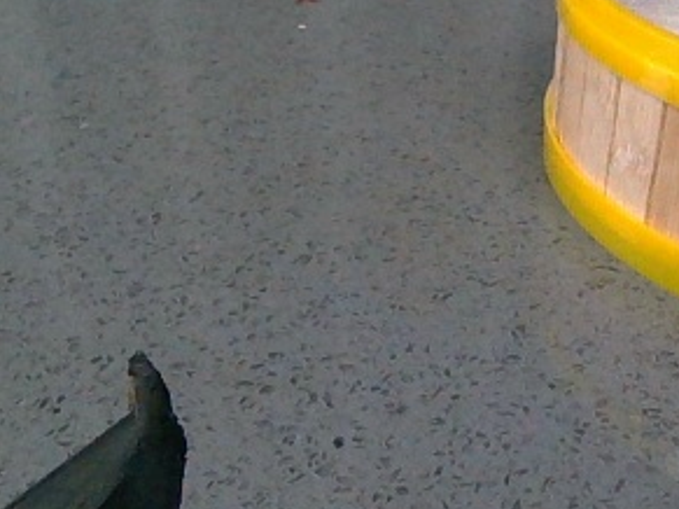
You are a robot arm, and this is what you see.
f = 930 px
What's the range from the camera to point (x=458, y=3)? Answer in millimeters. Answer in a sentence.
Measured from the camera, point (x=458, y=3) is 445 millimeters away.

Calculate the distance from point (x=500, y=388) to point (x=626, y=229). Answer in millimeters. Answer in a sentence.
The Euclidean distance from point (x=500, y=388) to point (x=626, y=229) measures 64 millimeters.

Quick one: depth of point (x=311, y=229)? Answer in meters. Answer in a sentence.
Point (x=311, y=229) appears at a camera distance of 0.275 meters.

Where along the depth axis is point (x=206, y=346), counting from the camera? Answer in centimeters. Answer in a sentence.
Point (x=206, y=346) sits 23.1 centimeters from the camera.

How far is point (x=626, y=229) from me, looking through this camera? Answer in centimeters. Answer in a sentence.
In camera coordinates, point (x=626, y=229) has a depth of 24.6 centimeters.

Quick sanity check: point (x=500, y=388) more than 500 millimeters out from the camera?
Nope

